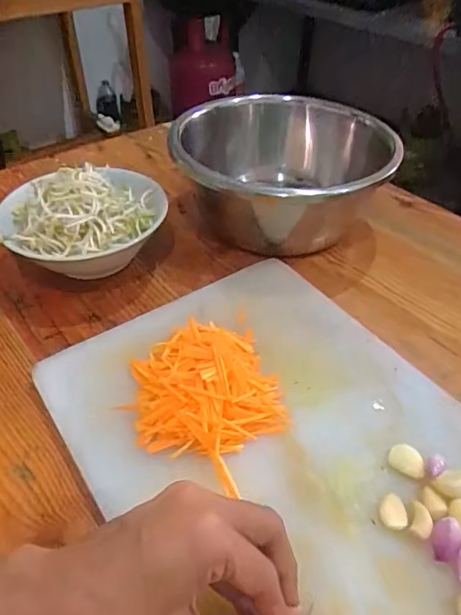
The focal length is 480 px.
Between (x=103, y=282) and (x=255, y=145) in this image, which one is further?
(x=255, y=145)

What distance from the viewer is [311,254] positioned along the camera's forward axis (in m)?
0.494

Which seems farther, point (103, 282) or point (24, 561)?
point (103, 282)

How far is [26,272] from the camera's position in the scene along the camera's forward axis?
47.6cm

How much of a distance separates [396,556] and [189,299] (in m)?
0.249

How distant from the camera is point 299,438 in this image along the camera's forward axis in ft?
1.087

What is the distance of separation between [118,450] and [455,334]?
0.295 m

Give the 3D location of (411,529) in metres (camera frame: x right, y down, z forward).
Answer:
(0.107, 0.130, 0.283)

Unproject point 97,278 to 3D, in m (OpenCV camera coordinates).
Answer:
(-0.130, -0.028, 0.468)

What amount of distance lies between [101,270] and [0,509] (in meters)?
0.219

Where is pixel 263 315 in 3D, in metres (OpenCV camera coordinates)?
(0.029, 0.007, 0.412)

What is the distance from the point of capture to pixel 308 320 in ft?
1.338

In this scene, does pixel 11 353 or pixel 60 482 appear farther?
pixel 11 353

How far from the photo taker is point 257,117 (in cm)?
56.7

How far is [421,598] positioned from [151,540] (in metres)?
0.159

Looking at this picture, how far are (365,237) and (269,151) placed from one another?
0.170 meters

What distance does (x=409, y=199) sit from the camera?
0.571 meters

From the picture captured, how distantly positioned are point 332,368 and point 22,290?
29.9cm

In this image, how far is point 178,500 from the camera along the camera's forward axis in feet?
0.709

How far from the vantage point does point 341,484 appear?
30.8 centimetres

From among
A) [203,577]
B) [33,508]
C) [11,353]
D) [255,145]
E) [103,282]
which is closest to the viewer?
[203,577]

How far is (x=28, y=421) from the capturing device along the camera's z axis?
35.4 cm

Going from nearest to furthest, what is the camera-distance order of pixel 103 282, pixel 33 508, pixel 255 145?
pixel 33 508, pixel 103 282, pixel 255 145
